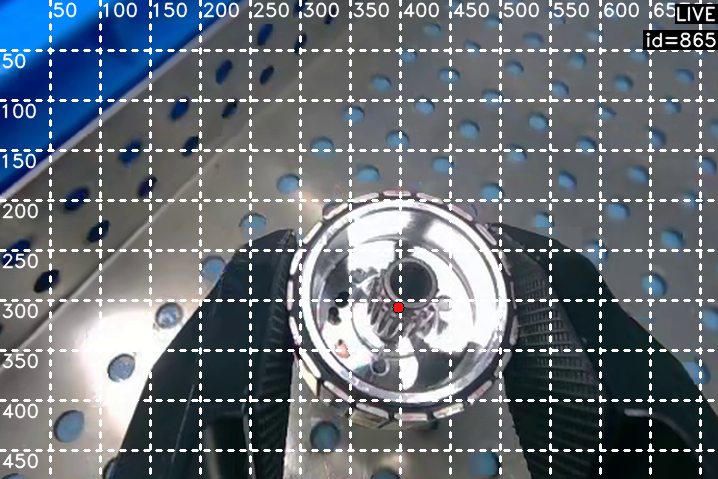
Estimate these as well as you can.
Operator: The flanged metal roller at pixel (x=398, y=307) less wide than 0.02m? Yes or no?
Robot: no
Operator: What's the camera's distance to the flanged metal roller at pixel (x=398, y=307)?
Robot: 0.082m
